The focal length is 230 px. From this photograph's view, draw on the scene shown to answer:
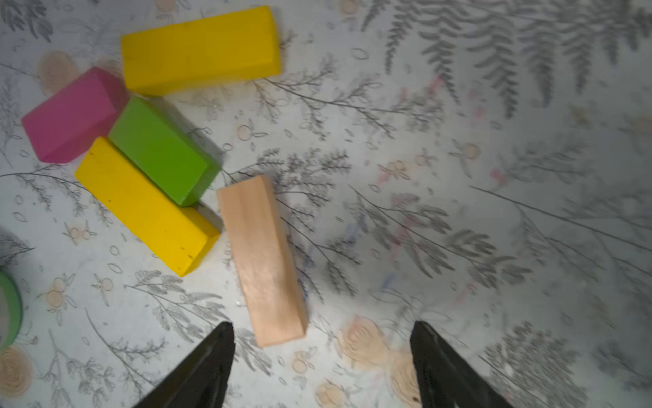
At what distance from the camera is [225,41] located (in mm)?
129

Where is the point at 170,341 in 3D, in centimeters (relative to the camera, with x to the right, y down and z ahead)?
(-10.2, 8.6, 15.3)

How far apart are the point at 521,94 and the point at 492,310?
0.115 metres

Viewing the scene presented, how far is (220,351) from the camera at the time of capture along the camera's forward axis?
0.274 ft

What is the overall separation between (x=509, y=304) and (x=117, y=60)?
285mm

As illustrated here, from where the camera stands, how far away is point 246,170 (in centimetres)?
14.6

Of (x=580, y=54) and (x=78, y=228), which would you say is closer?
(x=580, y=54)

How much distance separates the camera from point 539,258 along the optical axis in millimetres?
129

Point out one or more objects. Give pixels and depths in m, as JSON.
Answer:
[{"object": "tan block", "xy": [265, 254], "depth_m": 0.130}]

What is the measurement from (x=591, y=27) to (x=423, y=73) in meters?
0.090

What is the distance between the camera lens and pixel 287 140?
14.2 centimetres

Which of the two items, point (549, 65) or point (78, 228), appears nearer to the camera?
point (549, 65)

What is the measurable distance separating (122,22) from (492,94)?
23.7 cm

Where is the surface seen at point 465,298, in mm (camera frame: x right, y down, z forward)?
(83, 51, 134)

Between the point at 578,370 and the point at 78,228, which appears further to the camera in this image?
the point at 78,228

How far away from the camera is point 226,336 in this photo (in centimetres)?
9.0

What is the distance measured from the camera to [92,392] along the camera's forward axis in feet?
0.523

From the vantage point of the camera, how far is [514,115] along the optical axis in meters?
0.128
